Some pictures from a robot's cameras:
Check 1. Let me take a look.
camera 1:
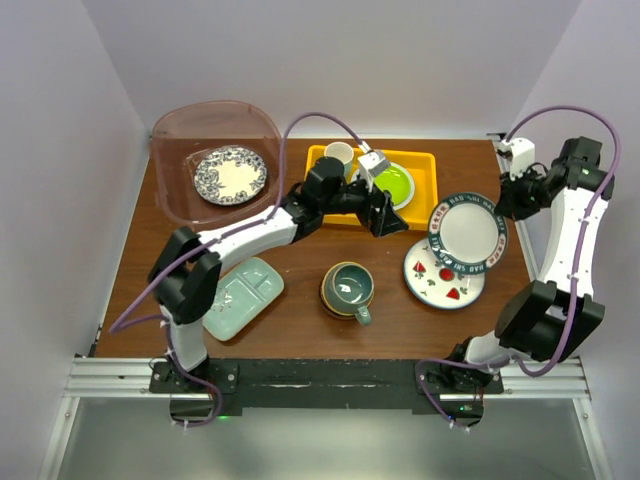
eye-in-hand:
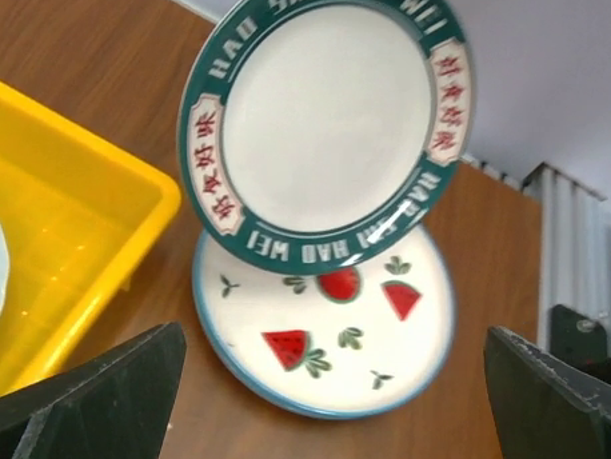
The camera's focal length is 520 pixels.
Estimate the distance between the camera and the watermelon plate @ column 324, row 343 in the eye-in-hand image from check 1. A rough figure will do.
0.38 m
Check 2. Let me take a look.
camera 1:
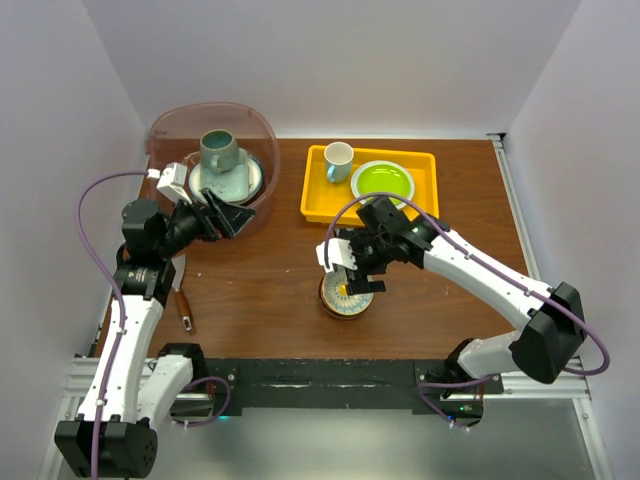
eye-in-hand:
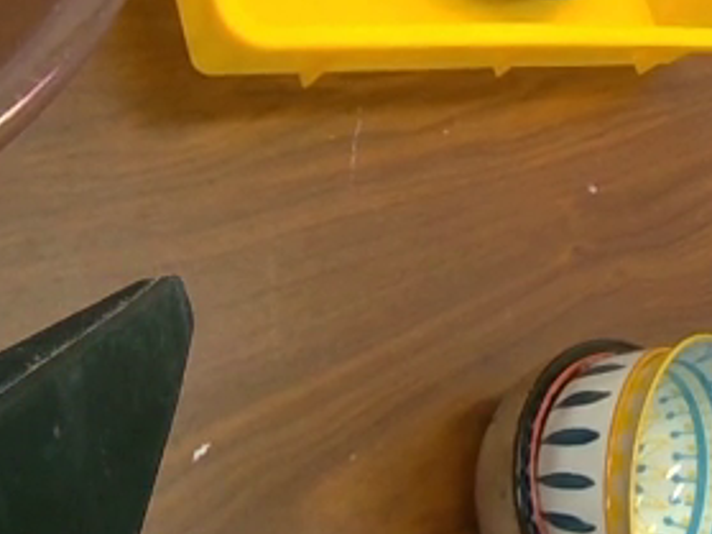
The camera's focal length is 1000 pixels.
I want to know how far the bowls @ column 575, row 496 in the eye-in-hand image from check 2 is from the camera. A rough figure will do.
0.39 m
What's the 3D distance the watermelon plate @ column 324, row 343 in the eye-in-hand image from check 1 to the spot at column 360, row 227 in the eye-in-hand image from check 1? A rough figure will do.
0.09 m
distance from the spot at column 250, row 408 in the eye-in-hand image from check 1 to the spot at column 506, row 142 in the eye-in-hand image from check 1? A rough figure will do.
0.44 m
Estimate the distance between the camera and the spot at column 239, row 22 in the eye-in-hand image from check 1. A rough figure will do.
0.27 m
